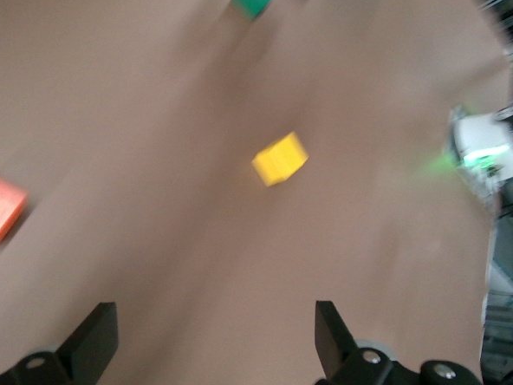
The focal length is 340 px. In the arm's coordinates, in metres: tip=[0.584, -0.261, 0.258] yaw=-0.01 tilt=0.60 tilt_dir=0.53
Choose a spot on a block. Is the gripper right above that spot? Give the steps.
Block: at (276, 163)
Going straight down, the gripper lands at: (115, 276)
Offset right in the picture ≈ 0.210 m
Offset up in the picture ≈ 0.150 m
Picture right, in the arm's axes = (cos(yaw), sin(yaw)) = (cos(-0.01), sin(-0.01)) = (1.000, -0.010)
Picture up, in the arm's axes = (-sin(yaw), cos(yaw)) = (0.010, 1.000)
Move = offset right * picture right + offset up * picture up = 0.210 * (1.000, -0.010) + 0.150 * (0.010, 1.000) = (0.211, 0.148) m
Goal = tip + move = (0.584, -0.261) + (0.211, 0.148) = (0.795, -0.113) m
Distance to move = sqrt(0.211^2 + 0.148^2) = 0.258 m
Lined up (within 0.02 m)? 0.258 >= 0.02, so no
